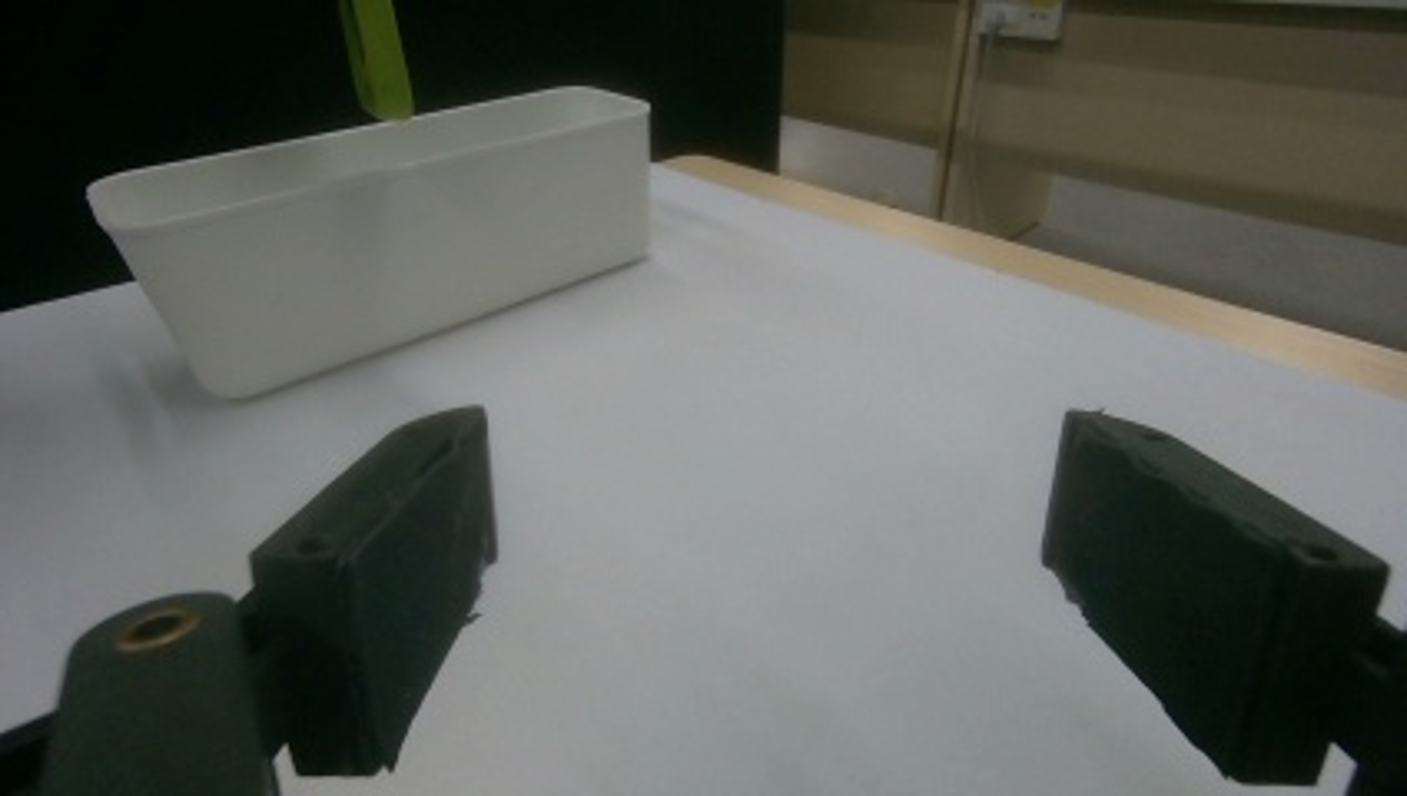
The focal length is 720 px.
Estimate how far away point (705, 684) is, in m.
0.217
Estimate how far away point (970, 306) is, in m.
0.405
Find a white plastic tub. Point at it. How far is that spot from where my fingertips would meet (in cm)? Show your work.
Where the fingertips would meet: at (759, 439), depth ≈ 11.2 cm
White plastic tub: at (320, 247), depth ≈ 33.7 cm
Forward = object depth − fingertip depth = 33.7 − 11.2 = 22.5 cm
Right of the fingertips ≈ -18.8 cm
Down from the fingertips ≈ -7.7 cm
Total distance = √(forward² + right² + down²) = √(22.5² + (-18.8)² + (-7.7)²) = 30.3 cm
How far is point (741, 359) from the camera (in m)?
0.369
